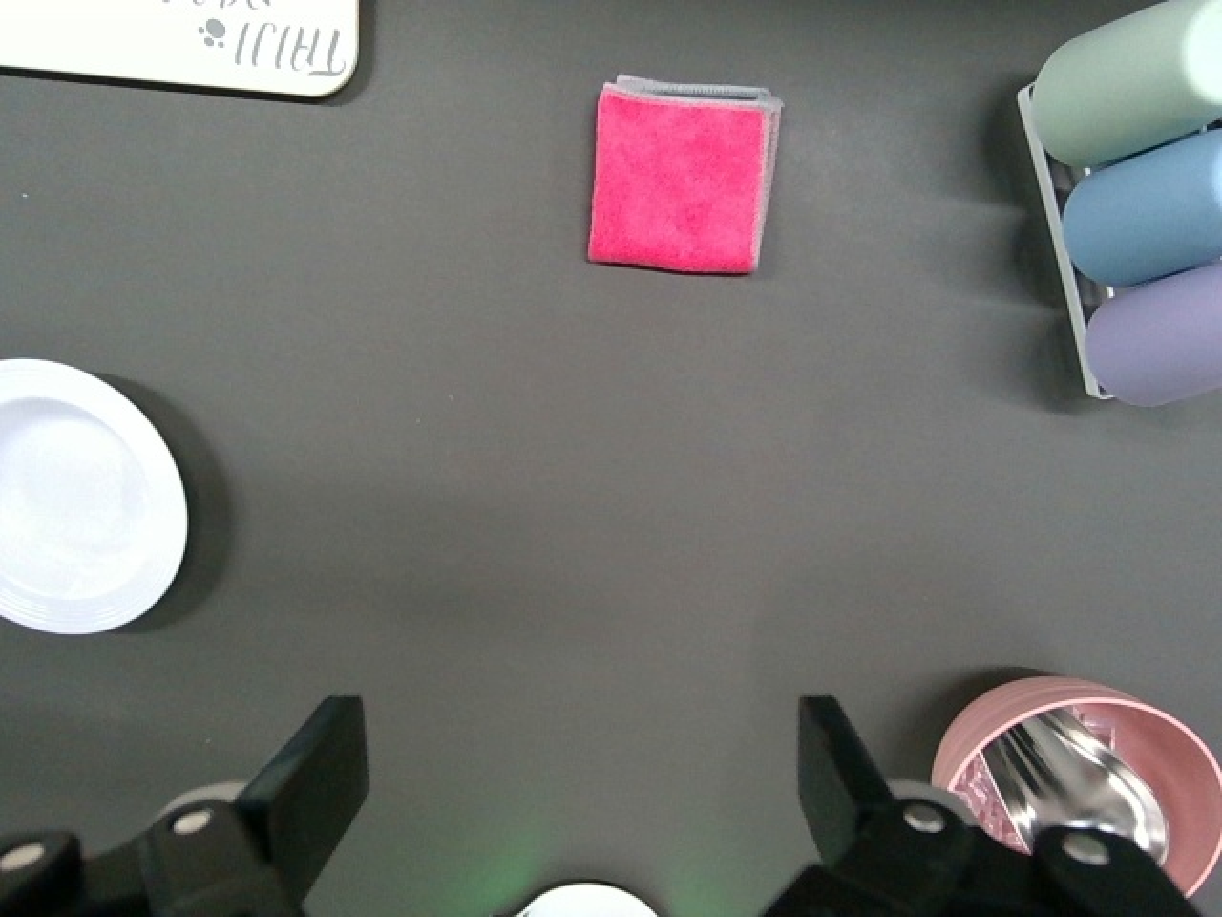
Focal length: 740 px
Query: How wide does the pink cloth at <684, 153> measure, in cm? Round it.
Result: 12 centimetres.
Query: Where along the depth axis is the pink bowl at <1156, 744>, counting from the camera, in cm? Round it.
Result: 54 centimetres.
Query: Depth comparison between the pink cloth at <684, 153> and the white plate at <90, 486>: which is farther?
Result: The white plate.
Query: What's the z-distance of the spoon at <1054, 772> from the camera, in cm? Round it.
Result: 57 centimetres.
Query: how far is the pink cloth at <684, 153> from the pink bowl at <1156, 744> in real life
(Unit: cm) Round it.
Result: 54 centimetres.
